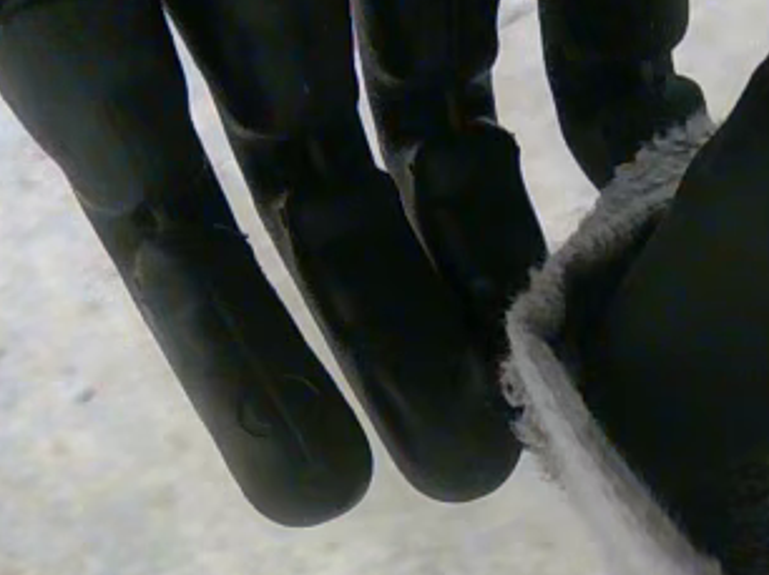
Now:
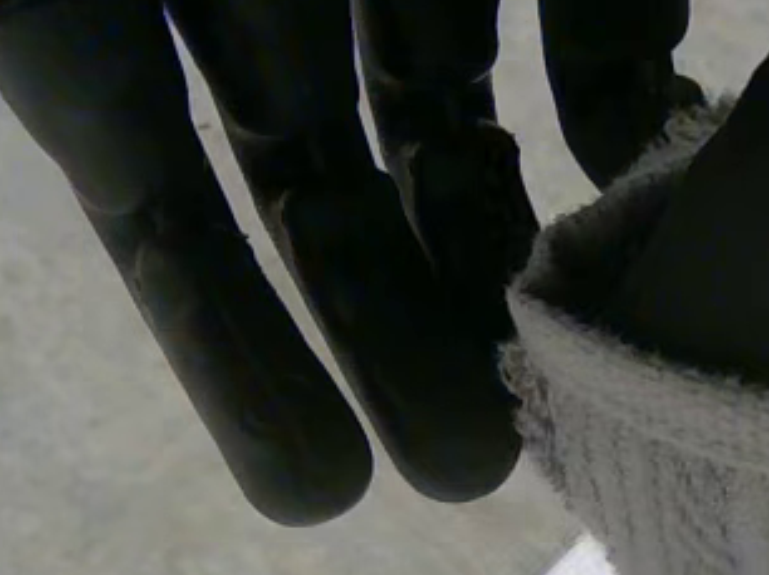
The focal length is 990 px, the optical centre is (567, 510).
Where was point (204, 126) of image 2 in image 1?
hidden
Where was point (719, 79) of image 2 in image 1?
out of view
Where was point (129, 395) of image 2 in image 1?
[283, 568]
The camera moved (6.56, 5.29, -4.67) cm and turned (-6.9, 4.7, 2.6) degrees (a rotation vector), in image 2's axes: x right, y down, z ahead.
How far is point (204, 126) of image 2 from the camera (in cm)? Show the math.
Same point in image 1: hidden, so can't triangulate
Depth by eye ~ 74.3 cm
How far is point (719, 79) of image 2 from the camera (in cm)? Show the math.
Same point in image 1: out of view, so can't triangulate
Depth by eye ~ 91.7 cm
